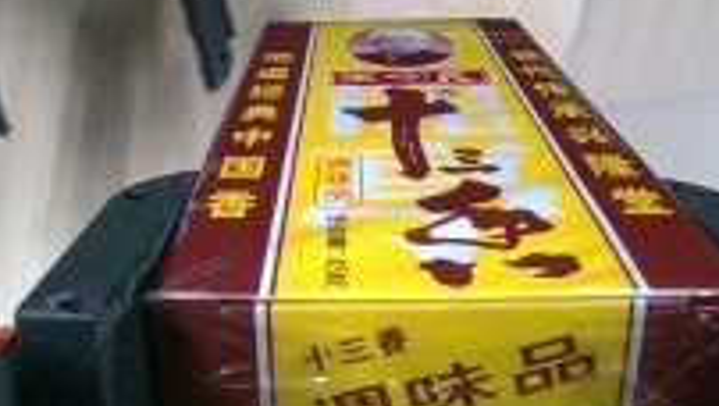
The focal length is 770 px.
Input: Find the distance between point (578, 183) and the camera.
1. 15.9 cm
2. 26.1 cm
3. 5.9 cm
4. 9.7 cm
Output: 4
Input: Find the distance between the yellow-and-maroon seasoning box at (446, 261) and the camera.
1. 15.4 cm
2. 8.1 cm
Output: 2
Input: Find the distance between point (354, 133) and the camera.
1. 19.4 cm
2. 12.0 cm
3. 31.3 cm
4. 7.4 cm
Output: 2
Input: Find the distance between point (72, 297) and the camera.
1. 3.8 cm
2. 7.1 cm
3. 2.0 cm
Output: 2
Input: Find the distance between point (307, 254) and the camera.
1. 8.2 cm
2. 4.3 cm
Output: 1
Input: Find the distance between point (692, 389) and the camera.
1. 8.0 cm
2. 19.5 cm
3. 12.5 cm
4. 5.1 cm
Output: 1
